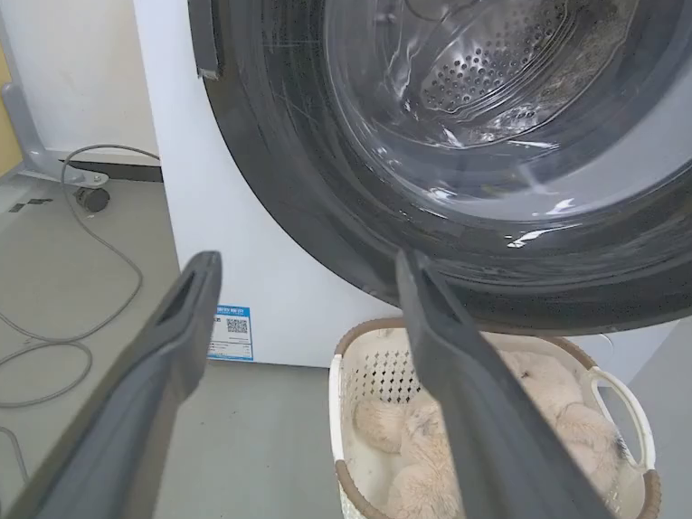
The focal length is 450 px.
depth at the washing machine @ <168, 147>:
42.1 cm
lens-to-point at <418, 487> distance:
47.5 cm
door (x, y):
<286, 159>
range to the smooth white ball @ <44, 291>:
Not found
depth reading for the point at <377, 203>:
43.6 cm
